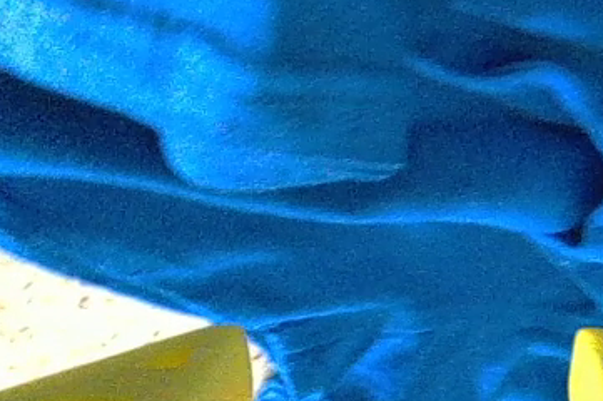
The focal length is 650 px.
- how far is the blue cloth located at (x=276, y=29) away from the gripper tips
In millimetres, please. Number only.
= 51
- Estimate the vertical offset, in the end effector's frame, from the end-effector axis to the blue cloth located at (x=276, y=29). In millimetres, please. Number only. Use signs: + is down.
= -42
